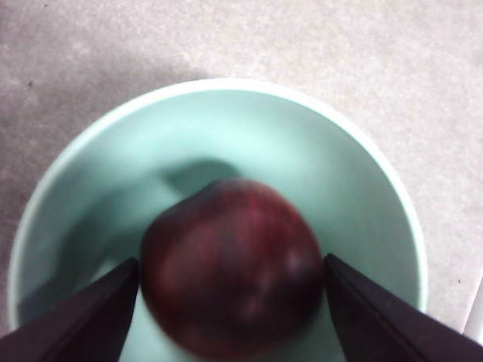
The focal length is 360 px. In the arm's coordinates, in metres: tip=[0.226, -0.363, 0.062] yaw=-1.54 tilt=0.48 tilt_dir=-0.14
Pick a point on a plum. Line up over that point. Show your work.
Plum: pixel (231, 267)
Going straight down, the gripper lands at: (235, 266)
Offset right in the image ≈ -0.003 m
Offset up in the image ≈ 0.003 m
Image right, in the arm's axes = (cos(yaw), sin(yaw)) = (cos(-1.54), sin(-1.54)) = (0.031, -1.000)
Image up, in the arm's axes = (-sin(yaw), cos(yaw)) = (1.000, 0.031)
Move = offset right · image right + offset up · image up = -0.003 · (0.031, -1.000) + 0.003 · (1.000, 0.031) = (0.003, 0.003) m
New position = tip + move = (0.226, -0.363) + (0.003, 0.003) = (0.229, -0.360) m
Length of the move = √(0.003² + 0.003²) = 0.004 m
Already lined up (within 0.02 m)? 0.004 < 0.02, so yes
